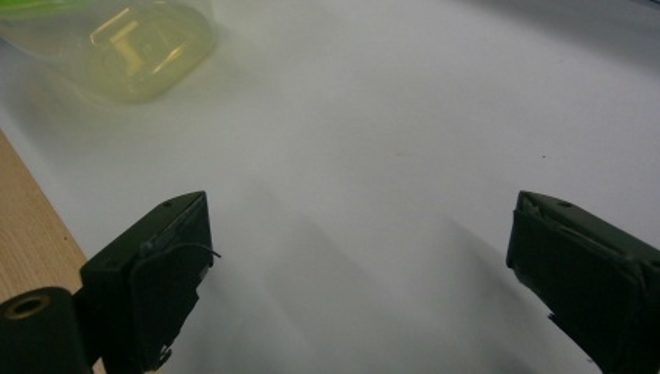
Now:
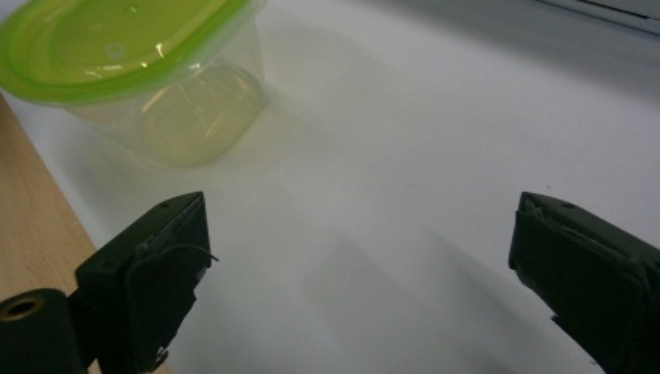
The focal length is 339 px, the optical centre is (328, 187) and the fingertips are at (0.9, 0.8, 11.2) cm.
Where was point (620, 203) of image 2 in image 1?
[618, 176]
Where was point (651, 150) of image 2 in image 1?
[650, 122]
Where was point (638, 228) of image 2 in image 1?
[639, 205]
